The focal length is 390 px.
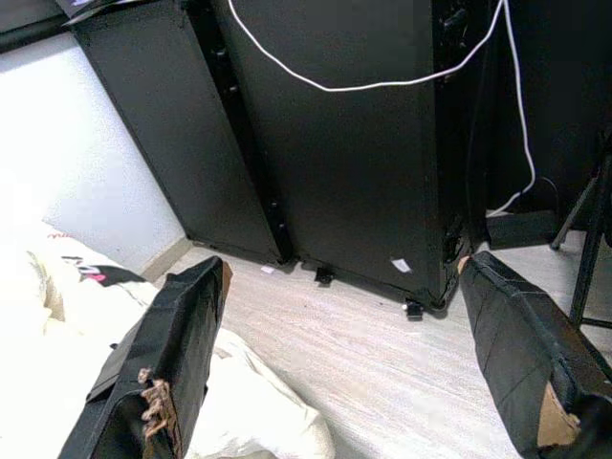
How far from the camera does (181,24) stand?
0.75 meters

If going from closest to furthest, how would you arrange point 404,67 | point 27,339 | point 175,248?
point 27,339 → point 404,67 → point 175,248

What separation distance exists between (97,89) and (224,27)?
50.9 centimetres

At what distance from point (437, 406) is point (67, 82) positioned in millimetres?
1170

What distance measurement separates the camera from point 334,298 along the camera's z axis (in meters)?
1.08

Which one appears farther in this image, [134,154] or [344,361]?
[134,154]

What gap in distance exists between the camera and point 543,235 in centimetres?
103.7

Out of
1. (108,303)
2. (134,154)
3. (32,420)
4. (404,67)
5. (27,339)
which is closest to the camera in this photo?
(32,420)

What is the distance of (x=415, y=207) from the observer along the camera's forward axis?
2.483ft

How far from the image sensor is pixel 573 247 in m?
1.02

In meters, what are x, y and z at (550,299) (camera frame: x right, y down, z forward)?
(0.050, 0.016, 0.079)

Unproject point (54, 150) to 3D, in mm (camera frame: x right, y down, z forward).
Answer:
(-646, -188, 1001)

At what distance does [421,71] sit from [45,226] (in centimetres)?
87.8

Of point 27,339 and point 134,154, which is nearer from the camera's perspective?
point 27,339

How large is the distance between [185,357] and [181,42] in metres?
0.84

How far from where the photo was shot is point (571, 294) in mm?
920

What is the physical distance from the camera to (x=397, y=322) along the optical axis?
98.5cm

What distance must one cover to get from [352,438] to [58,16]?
1178mm

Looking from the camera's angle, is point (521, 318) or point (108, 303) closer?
point (521, 318)

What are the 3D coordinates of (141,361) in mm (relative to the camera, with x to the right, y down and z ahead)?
(-28, 24, 66)

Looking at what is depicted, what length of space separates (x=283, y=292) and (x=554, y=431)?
1.09m

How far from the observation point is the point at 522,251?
1.05m

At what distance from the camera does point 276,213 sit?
1.04m
